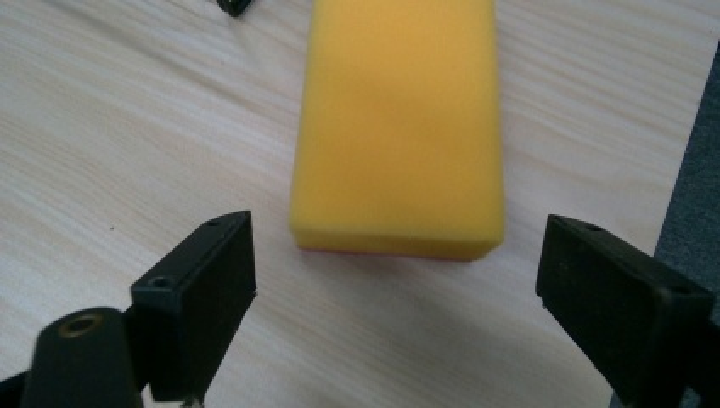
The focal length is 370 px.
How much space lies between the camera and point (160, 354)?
0.062 m

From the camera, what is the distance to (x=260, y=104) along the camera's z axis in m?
0.157

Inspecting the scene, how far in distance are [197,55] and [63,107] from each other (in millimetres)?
59

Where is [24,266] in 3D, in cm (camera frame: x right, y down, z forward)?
(-12.4, 2.3, 13.6)

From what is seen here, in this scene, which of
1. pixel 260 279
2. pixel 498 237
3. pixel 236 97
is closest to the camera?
pixel 498 237

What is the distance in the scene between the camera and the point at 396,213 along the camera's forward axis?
0.380 feet

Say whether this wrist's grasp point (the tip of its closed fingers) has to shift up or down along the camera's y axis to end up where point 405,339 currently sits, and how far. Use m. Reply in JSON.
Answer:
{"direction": "down", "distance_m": 0.042}

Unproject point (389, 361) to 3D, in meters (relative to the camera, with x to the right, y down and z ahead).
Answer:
(0.011, 0.056, 0.131)

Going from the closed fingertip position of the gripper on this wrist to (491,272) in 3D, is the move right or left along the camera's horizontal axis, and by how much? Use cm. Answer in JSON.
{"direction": "right", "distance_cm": 4.2}

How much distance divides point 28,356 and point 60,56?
4.84 inches

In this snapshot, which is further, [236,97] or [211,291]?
[236,97]

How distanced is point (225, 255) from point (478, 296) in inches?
3.87

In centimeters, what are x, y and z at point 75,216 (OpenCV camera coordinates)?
(-11.0, 0.5, 14.1)

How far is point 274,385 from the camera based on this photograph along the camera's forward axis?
12.8 cm

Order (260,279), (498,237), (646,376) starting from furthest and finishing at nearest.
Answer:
(260,279), (498,237), (646,376)

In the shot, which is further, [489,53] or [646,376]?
[489,53]

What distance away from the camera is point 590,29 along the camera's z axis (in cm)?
17.4

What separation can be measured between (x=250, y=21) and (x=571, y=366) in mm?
194

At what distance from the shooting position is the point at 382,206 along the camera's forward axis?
116 mm

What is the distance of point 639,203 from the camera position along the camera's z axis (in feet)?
0.494

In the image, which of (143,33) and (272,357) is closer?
(272,357)

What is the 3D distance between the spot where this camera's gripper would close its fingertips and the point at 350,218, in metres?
0.012

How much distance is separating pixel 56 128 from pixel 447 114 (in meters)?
0.157

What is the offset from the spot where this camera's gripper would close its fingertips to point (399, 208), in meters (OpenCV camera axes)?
(0.004, -0.005, 0.004)

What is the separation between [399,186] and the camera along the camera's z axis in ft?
0.388

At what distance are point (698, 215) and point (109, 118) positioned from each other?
109.5 cm

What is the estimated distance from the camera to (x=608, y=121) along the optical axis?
161 mm
